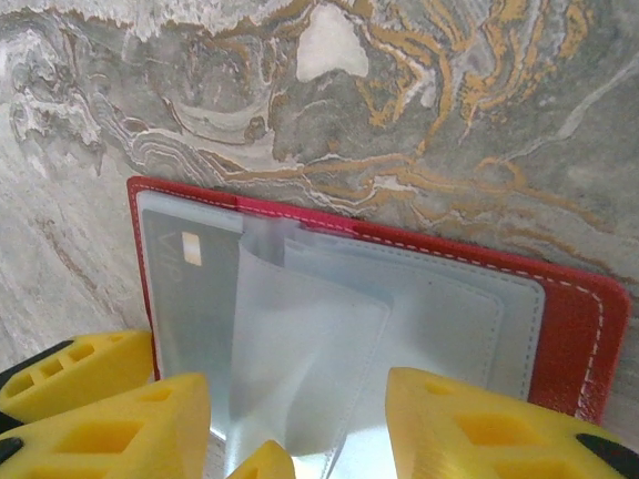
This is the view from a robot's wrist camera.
Guess how far the red card holder @ [586, 309] is from the lens. Measure in centimetres. Roughly is fine. Leave out the unit. 8
Guess how far the wallet @ [295, 304] is from the lens. Measure in centimetres. Roughly is fine. Leave out the unit. 13
Report the red card holder @ [586, 309]'s offset above or below the gripper's aim line in the gripper frame. Measure in centimetres. Roughly is fine. 2 up
